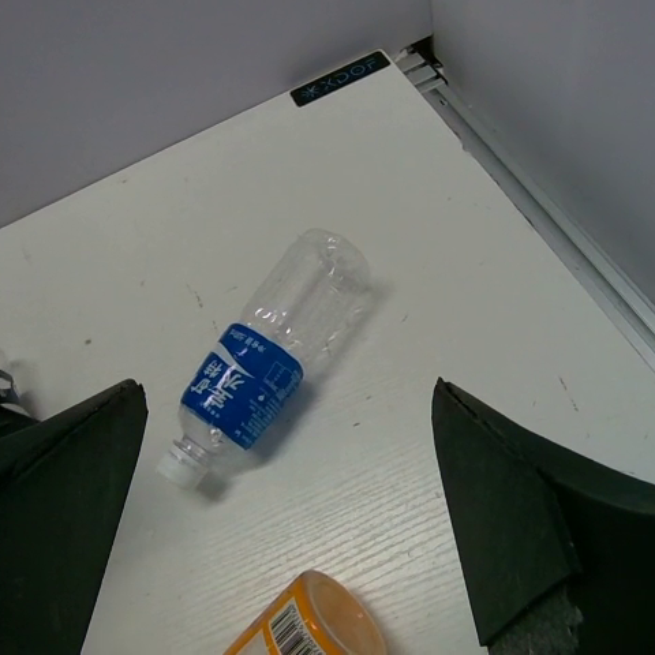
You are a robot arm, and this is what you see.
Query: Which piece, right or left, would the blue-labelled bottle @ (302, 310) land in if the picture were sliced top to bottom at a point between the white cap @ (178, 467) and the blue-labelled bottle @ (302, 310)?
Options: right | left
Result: right
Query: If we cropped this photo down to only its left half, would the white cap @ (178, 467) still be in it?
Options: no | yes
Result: yes
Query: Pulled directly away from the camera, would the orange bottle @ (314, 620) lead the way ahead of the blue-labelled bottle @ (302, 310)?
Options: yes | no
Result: no
